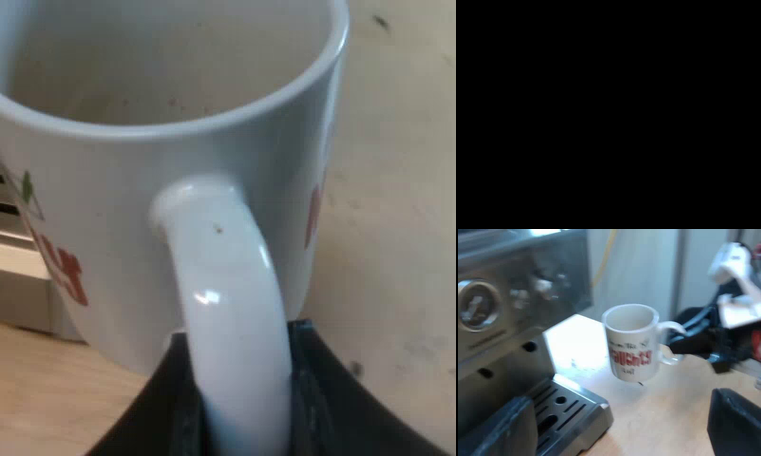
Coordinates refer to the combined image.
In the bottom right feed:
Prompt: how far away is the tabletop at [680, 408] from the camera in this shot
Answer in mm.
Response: 533mm

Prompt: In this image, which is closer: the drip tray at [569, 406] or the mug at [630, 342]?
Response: the mug

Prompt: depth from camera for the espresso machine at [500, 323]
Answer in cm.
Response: 26.6cm

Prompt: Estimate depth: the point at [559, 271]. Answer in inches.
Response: 12.0in

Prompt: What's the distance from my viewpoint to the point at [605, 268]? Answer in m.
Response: 1.475m

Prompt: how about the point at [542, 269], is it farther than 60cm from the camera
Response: nope

